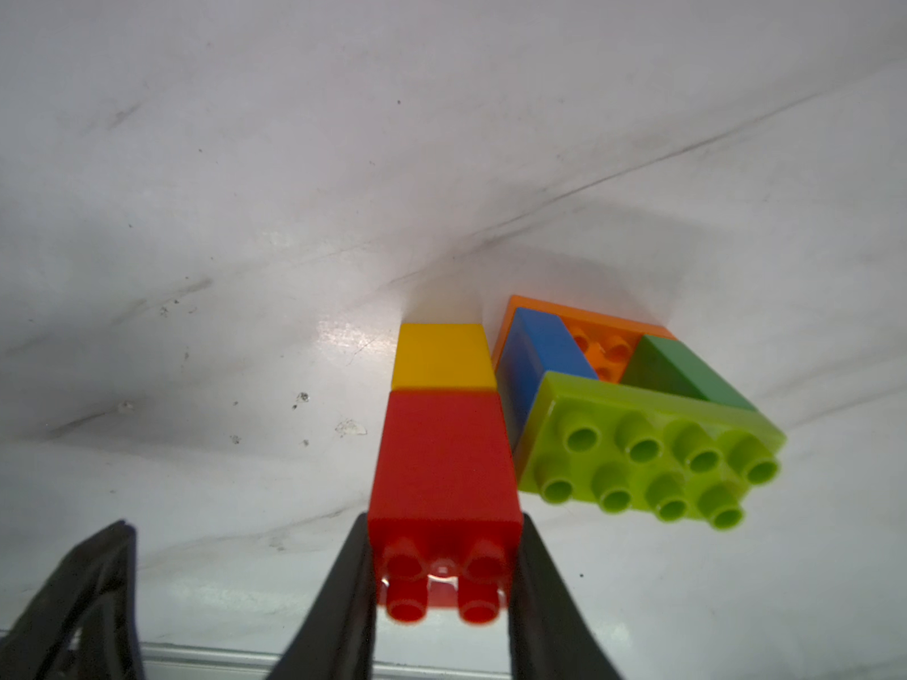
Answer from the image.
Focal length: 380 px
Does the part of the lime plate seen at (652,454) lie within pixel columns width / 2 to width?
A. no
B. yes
B.
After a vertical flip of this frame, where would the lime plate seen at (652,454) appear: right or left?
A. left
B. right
B.
